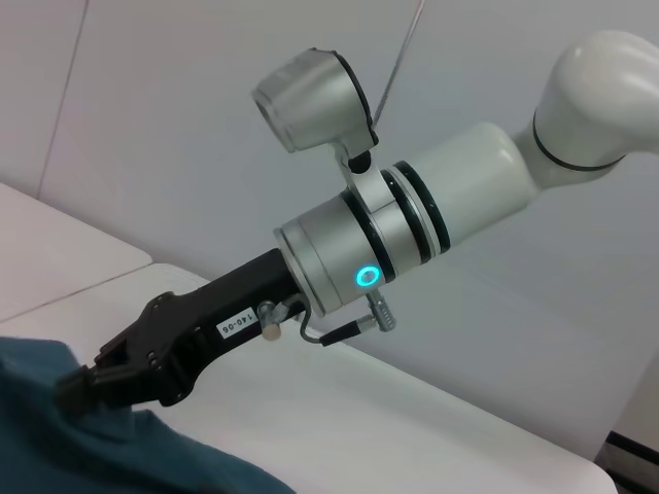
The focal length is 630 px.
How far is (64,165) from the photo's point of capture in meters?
0.82

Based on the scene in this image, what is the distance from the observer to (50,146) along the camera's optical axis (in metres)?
0.82

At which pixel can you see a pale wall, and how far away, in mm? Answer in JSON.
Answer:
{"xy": [207, 62], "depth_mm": 751}

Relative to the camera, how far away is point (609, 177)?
67.1 centimetres

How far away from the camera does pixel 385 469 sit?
542mm

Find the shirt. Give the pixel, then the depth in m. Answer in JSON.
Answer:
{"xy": [62, 453], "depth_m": 0.408}

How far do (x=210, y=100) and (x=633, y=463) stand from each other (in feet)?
7.16

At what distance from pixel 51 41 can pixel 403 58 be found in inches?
17.24

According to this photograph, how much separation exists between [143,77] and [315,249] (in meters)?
0.49

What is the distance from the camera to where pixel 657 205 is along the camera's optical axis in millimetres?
667

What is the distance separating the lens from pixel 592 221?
0.69m

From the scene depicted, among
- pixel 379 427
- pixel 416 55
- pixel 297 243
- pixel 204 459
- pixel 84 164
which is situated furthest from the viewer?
pixel 84 164

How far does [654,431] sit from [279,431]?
2245 millimetres

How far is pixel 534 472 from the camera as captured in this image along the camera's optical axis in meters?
0.64

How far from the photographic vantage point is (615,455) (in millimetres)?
2285

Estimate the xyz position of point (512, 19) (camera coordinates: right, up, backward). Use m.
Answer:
(0.199, 0.243, -0.665)

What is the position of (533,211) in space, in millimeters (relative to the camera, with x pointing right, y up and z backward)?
(233, 43, -697)

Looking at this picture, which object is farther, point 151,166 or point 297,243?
point 151,166

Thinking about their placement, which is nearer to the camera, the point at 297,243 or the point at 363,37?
the point at 297,243
